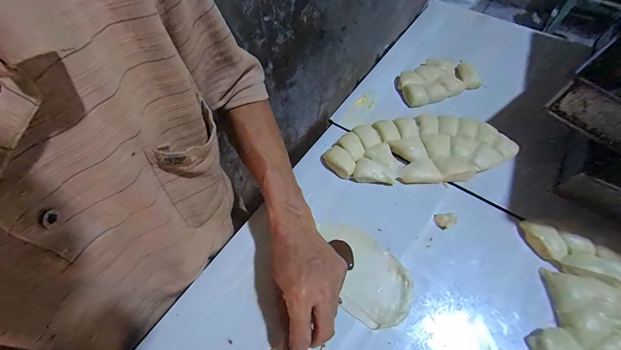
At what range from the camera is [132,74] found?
0.692ft

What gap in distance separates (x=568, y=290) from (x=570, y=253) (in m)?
0.046

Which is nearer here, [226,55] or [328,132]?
[226,55]

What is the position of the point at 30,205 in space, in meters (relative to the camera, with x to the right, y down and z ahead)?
(-0.177, 0.019, 0.166)

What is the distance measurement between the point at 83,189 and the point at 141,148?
5.0cm

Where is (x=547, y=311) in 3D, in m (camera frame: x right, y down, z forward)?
(0.267, 0.154, 0.294)

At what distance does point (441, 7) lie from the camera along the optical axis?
45.1 centimetres

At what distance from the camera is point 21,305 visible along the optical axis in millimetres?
185

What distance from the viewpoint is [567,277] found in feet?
1.004

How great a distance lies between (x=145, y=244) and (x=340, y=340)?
22.7 centimetres

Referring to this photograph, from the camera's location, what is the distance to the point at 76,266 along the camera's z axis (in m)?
0.208

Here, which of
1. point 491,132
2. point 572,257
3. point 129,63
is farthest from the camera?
point 491,132

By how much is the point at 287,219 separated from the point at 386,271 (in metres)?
0.141

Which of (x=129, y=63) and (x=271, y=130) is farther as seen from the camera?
(x=271, y=130)

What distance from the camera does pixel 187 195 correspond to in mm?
281

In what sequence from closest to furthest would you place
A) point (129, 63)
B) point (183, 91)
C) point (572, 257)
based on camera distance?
point (129, 63), point (183, 91), point (572, 257)

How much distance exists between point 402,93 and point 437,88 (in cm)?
6.0

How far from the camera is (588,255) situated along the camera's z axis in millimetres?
311

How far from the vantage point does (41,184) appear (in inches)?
6.57

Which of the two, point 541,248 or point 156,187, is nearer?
point 156,187

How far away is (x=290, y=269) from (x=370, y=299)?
11.7 cm

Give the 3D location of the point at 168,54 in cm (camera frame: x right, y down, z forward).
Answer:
(-12.1, -10.3, 22.4)

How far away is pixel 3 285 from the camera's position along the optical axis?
17.0cm
